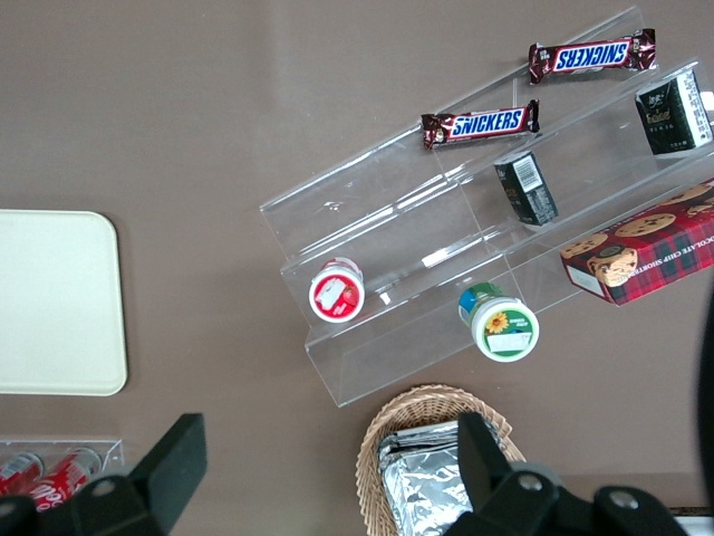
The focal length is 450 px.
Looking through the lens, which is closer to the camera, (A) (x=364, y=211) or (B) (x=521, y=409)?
(A) (x=364, y=211)

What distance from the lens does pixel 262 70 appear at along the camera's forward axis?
542 millimetres

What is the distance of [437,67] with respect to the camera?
0.537 metres

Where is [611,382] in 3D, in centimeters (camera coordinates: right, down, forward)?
(33.8, 16.0, 60.7)

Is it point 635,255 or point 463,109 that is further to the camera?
point 463,109

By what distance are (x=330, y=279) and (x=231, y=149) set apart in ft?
0.837

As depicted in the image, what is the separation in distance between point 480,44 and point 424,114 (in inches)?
4.33

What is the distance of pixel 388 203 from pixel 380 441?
1.014 feet

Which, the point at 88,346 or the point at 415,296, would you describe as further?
the point at 88,346

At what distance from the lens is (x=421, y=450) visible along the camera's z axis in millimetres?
547

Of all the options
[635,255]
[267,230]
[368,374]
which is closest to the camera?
[635,255]

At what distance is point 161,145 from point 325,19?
0.833ft

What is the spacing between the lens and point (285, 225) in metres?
0.571

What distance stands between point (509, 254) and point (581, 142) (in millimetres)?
182

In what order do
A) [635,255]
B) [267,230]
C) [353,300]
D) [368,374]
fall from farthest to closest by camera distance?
1. [267,230]
2. [368,374]
3. [353,300]
4. [635,255]

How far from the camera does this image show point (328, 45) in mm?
535

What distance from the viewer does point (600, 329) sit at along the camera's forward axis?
0.593 metres

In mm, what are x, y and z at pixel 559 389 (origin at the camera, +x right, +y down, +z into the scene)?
(269, 171, 611)

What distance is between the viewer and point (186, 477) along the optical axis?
12.6cm

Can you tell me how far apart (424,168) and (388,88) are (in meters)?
0.105

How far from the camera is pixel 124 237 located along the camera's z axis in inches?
22.88

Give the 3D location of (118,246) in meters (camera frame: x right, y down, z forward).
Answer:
(-0.321, -0.024, 0.583)

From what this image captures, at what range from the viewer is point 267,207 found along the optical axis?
1.857 feet
